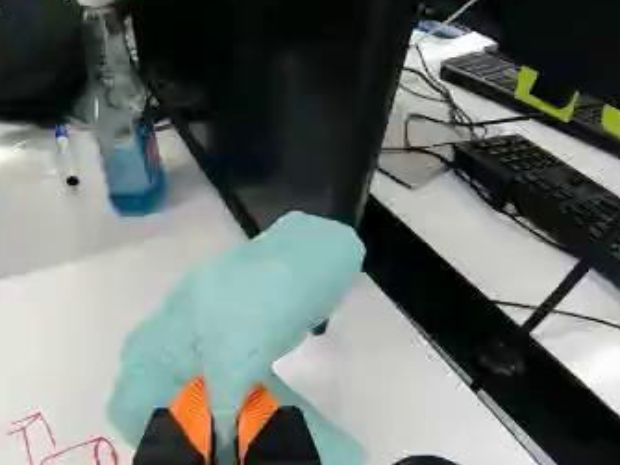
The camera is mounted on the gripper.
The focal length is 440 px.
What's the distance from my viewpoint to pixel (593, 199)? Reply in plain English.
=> From where the picture was taken, pixel (593, 199) is about 0.599 m away.
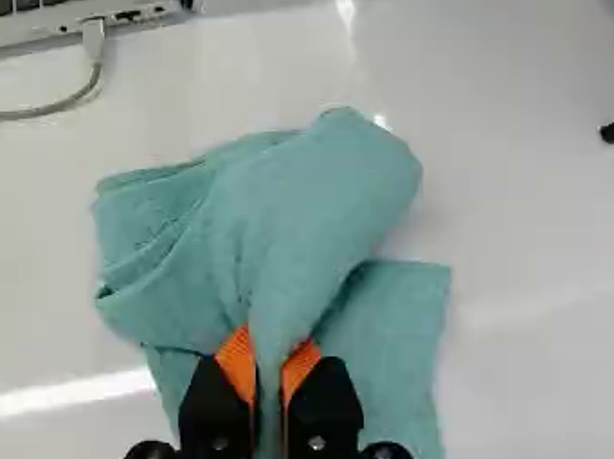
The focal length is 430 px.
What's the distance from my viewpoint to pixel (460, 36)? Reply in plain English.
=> From where the picture was taken, pixel (460, 36) is about 0.307 m away.
